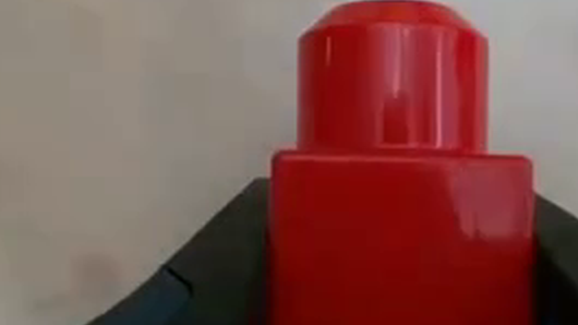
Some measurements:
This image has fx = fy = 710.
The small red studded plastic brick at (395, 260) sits 81 mm from the camera.
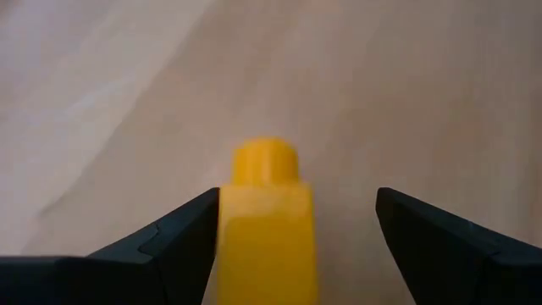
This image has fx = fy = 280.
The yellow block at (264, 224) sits 91 mm from the camera.
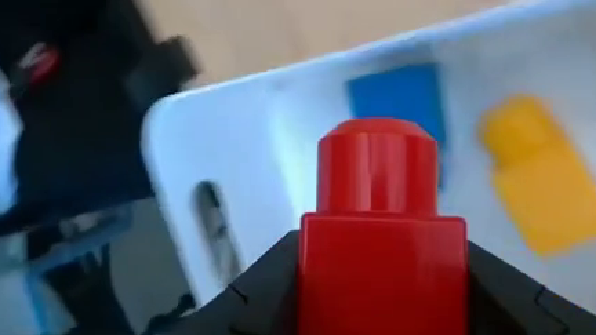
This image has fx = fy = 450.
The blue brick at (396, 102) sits 202 mm from the camera.
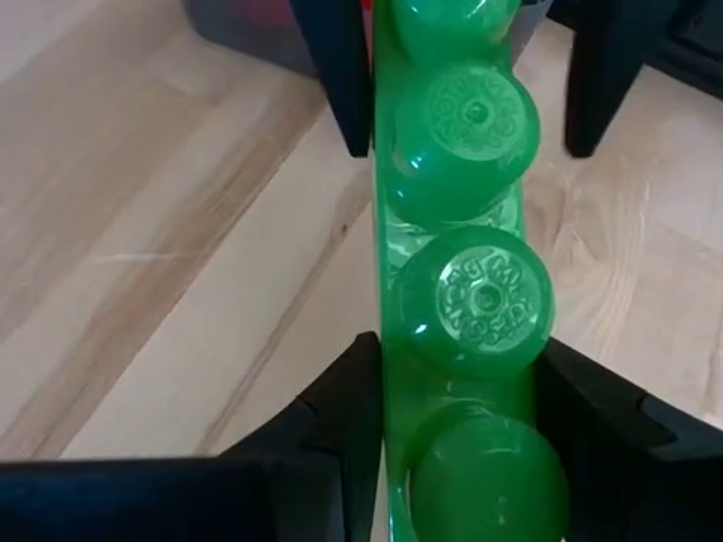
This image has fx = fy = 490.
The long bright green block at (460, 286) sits 75 mm from the camera.
